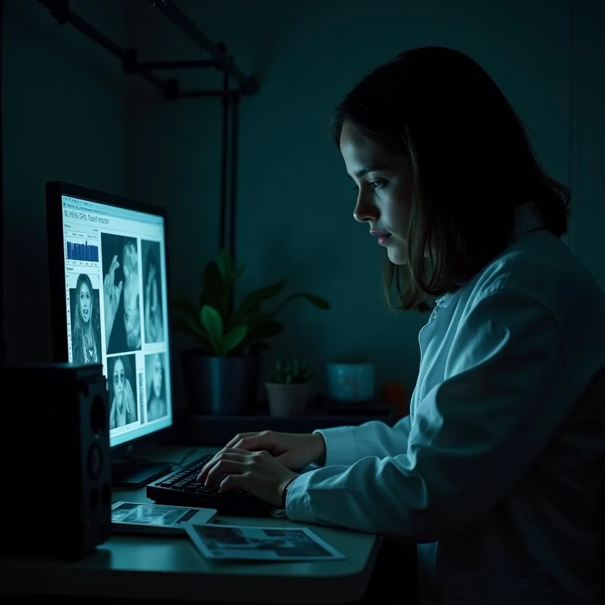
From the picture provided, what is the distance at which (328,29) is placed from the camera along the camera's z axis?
1.83m

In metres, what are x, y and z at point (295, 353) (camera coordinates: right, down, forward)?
(-0.02, 0.13, 1.85)

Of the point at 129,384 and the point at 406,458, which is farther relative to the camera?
the point at 129,384

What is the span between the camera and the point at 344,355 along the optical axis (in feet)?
6.02

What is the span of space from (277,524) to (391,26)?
133 centimetres

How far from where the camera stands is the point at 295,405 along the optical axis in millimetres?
1602

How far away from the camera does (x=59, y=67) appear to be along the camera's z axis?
148cm

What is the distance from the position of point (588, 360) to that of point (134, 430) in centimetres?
80

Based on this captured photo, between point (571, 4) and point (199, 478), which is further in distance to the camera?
point (571, 4)

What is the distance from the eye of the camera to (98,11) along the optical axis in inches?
66.6

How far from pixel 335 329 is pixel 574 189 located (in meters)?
0.69

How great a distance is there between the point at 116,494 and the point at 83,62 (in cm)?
97

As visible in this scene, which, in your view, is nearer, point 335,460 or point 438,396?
point 438,396

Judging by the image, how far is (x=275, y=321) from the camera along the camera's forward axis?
1.75 meters

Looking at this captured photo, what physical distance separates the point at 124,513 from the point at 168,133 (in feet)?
3.88

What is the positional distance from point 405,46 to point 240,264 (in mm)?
692

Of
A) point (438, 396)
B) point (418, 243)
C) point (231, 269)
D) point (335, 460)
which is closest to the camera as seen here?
point (438, 396)

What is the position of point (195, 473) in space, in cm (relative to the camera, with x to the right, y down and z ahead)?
(-17, 28, 116)

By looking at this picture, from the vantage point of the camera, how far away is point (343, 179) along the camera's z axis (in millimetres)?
1831

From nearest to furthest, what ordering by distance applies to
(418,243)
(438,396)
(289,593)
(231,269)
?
(289,593)
(438,396)
(418,243)
(231,269)

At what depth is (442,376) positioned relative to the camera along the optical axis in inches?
42.7

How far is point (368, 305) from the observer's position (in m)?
1.83

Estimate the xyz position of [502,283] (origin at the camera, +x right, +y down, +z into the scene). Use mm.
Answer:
(261, -24, 929)
